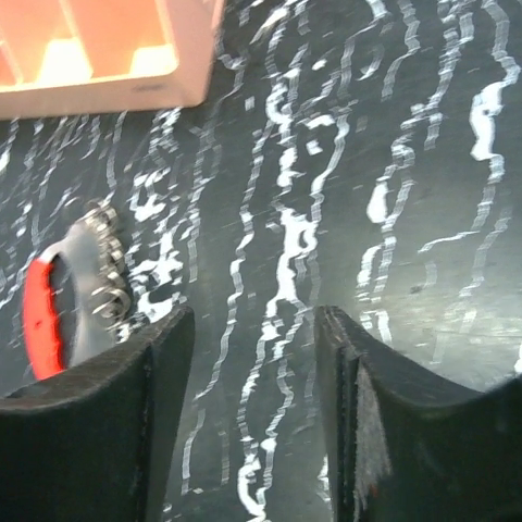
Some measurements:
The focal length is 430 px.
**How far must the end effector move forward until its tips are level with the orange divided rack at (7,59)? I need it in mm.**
299 millimeters

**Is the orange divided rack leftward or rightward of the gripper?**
left

